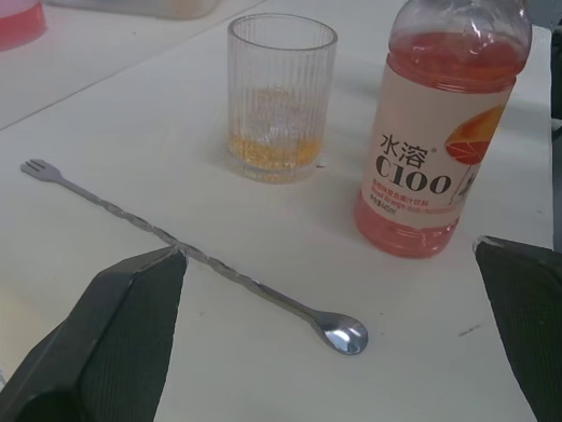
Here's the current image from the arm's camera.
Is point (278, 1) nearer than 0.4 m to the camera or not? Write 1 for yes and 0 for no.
0
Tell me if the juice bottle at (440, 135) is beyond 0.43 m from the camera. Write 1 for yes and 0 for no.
0
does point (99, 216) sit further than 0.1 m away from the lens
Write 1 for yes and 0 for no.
1
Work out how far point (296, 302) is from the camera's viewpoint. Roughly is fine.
Around 0.22 m.
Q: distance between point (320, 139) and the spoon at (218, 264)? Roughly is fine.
I get 0.12 m.
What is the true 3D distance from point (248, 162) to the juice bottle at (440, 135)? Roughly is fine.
About 0.13 m apart.
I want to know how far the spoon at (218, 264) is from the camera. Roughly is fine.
Depth: 0.24 m.
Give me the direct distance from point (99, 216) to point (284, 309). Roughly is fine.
0.13 m
